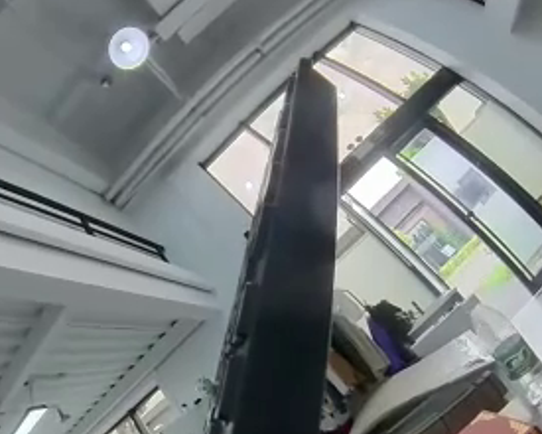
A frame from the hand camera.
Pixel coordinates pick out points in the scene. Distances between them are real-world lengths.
The point at [233, 24] and the point at [227, 164] sit about 8.4 feet from each other.
In this image, the depth of the point at [87, 83] is roughly 13.9 feet.
Between the point at [73, 89] and the point at [109, 296], the more distant from the lens is the point at [73, 89].
For the point at [233, 24] versus the point at [359, 143], closer to the camera is the point at [359, 143].
The point at [87, 83] lies at a distance from the point at [73, 89] of about 0.8 feet.
